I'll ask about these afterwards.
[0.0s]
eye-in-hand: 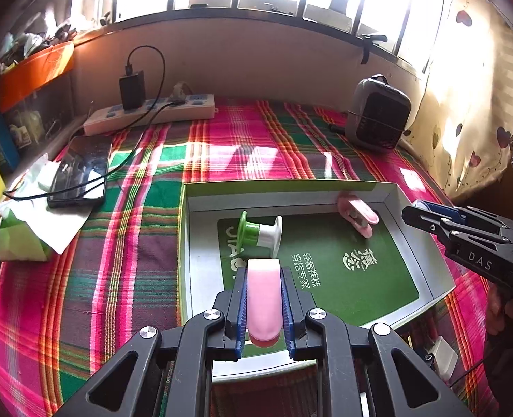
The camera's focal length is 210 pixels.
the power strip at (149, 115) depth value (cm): 30.5
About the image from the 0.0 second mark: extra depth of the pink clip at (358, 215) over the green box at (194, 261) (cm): 3.9
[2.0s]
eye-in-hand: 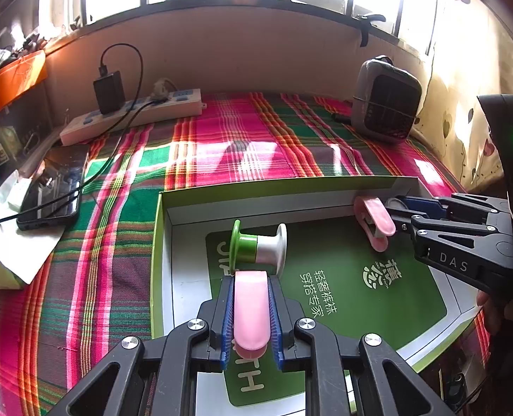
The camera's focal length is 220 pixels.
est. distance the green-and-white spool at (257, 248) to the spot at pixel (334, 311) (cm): 6.7
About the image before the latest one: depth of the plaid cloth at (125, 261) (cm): 15.1
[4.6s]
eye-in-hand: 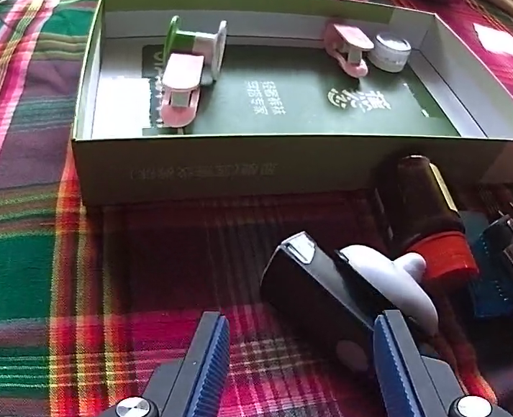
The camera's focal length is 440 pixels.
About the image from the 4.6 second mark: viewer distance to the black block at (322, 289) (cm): 14.1
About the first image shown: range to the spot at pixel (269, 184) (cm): 18.8
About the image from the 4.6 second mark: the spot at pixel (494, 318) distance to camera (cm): 17.1
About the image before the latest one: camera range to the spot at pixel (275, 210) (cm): 16.8
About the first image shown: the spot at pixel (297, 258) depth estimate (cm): 17.4
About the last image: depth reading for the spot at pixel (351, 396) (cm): 14.3
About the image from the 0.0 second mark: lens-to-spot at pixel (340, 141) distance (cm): 35.8
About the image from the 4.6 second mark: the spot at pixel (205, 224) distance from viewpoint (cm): 18.5
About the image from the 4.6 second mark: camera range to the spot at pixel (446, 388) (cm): 8.2
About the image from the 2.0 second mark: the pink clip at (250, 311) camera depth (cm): 9.6
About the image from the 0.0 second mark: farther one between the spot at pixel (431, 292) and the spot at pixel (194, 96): spot at pixel (194, 96)
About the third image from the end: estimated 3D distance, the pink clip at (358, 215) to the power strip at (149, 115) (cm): 35.0
